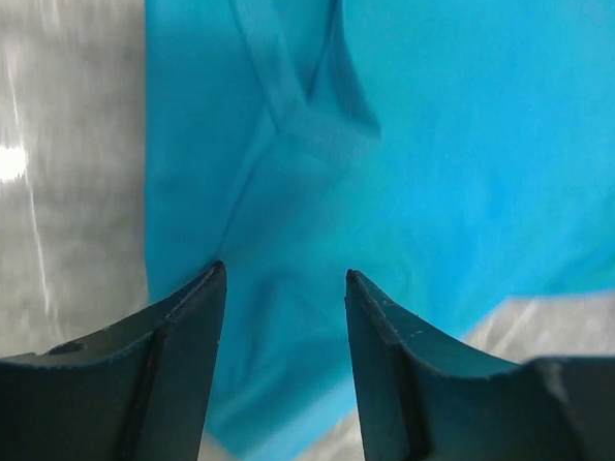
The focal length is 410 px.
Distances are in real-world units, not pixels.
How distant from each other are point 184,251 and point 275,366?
9.0cm

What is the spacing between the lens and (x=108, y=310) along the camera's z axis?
17.0cm

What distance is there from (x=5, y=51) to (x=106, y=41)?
0.095ft

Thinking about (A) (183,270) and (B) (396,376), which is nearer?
(B) (396,376)

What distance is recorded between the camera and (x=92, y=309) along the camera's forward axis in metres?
0.17

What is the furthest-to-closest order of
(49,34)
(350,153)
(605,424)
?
(350,153) > (49,34) > (605,424)

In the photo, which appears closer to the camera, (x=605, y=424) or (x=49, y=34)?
(x=605, y=424)

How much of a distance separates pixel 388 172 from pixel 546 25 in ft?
0.36

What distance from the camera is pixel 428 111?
20.5 centimetres

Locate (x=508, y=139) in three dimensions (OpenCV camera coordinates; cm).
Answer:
(11.6, -5.3, 23.4)

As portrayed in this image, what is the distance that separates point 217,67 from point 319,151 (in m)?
0.06

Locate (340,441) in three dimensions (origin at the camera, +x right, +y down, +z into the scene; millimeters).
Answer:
(23, 150, 287)

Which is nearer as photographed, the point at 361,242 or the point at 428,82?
the point at 428,82

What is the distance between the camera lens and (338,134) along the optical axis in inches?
7.48

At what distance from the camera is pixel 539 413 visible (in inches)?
1.41

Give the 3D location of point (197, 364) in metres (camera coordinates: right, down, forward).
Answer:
(-0.030, 0.037, 0.111)

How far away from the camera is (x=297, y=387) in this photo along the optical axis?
0.23 metres

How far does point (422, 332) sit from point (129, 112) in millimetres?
122

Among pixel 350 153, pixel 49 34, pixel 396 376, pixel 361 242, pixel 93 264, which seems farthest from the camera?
pixel 361 242

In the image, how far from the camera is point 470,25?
192 millimetres

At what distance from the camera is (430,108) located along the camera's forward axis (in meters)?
0.20

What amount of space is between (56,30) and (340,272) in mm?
163

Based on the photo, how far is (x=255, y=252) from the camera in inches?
7.67
